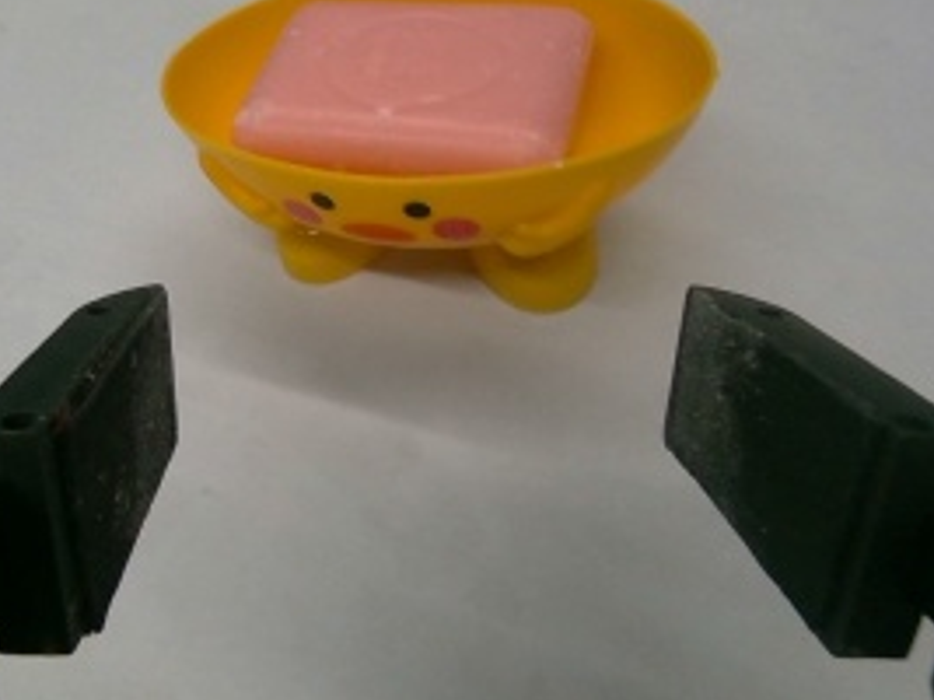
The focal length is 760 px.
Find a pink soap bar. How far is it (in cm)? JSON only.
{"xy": [407, 89], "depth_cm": 17.2}
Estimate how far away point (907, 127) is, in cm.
20.2
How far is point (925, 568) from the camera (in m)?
0.068
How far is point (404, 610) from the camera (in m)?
0.158
